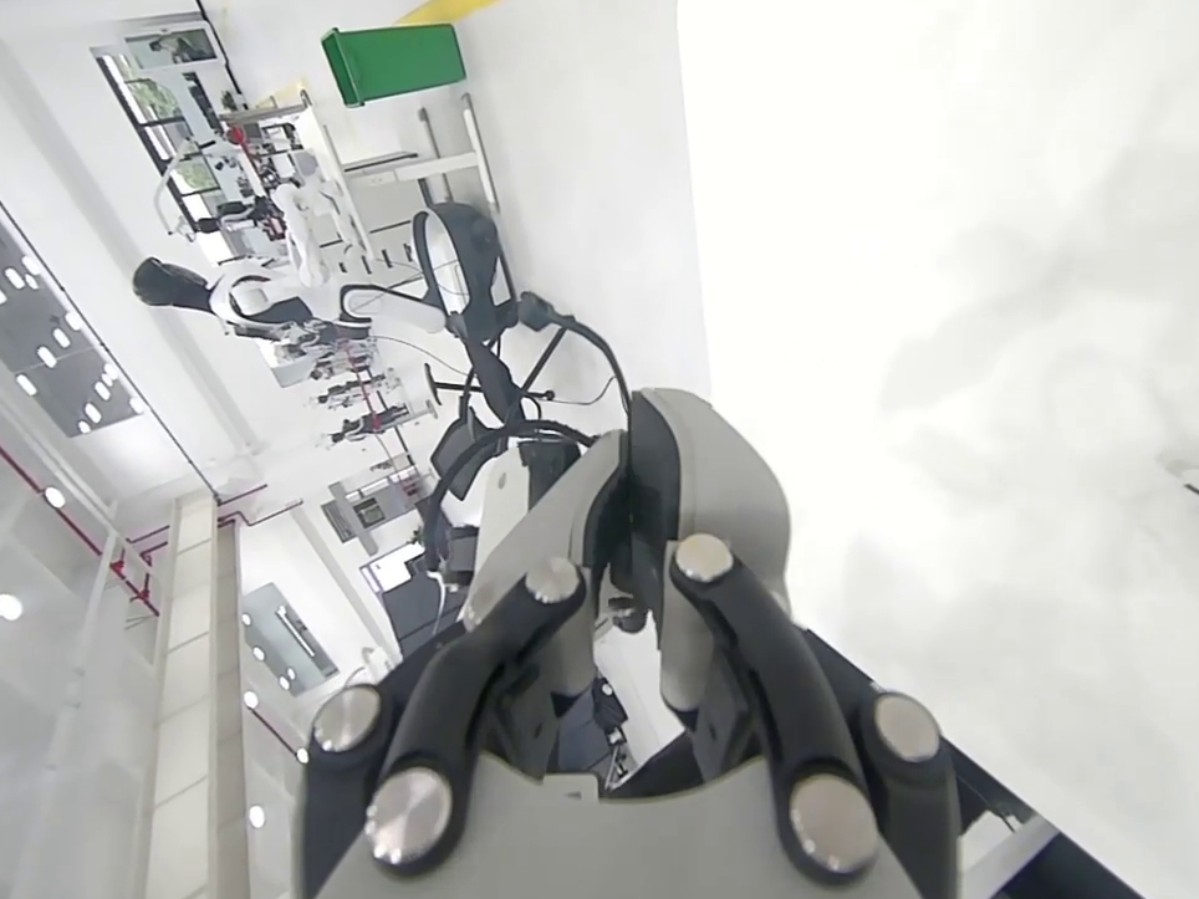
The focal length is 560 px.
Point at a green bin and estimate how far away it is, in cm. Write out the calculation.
Pixel: (392, 61)
Edges: (332, 71), (458, 41)
Apparent size = √((458 − 332)² + (71 − 41)²) = 130 px
Real size ≈ 50.1 cm
Depth = focal length × real size / apparent size = 560 × 50.1 / 130 = 215.8 cm
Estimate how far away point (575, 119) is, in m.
1.770
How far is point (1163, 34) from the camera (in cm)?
20.6
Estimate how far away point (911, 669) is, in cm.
46.7
